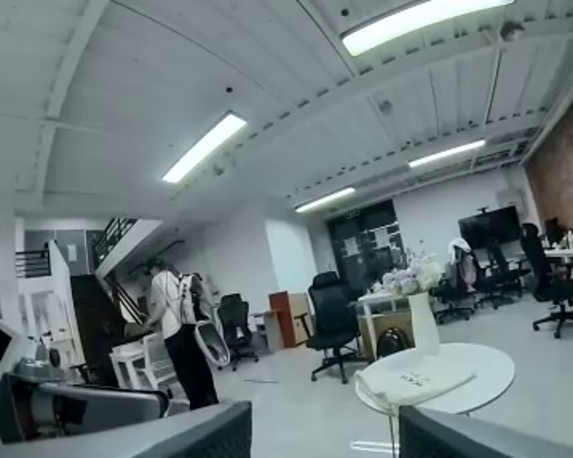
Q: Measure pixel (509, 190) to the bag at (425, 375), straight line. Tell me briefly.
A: Approximately 519 cm.
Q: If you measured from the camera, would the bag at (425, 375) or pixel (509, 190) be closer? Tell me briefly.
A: The bag at (425, 375) is closer.
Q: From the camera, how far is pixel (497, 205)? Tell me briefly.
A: I'd say 378 cm.
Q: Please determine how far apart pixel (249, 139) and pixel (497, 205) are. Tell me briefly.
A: Estimated: 455 cm.
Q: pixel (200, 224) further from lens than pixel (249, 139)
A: Yes
